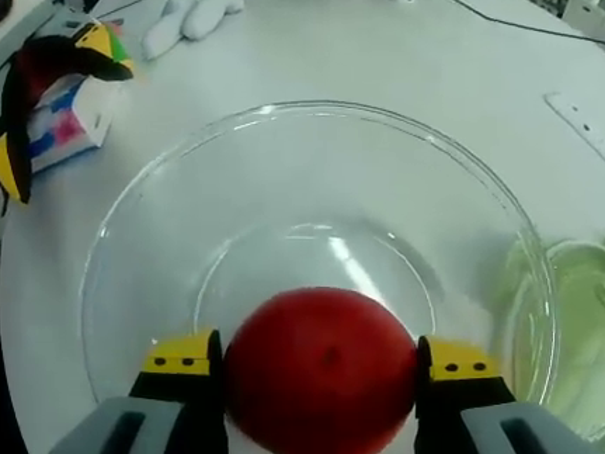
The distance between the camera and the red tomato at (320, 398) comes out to 0.072 m.
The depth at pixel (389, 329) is 0.087 m.
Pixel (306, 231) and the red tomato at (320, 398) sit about 0.103 m from each other.
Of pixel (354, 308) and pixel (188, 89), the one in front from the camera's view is pixel (354, 308).
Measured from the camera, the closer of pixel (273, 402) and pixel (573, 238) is pixel (273, 402).
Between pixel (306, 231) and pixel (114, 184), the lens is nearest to pixel (306, 231).
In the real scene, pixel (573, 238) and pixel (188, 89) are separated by 0.345 m, point to point.
